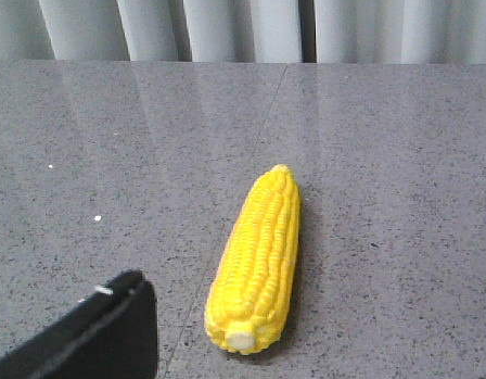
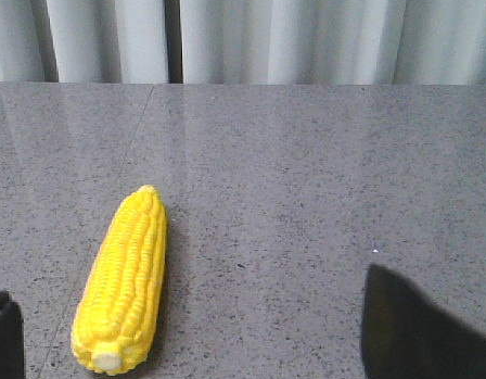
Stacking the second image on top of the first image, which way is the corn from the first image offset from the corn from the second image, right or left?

right

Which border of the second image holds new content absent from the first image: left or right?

right

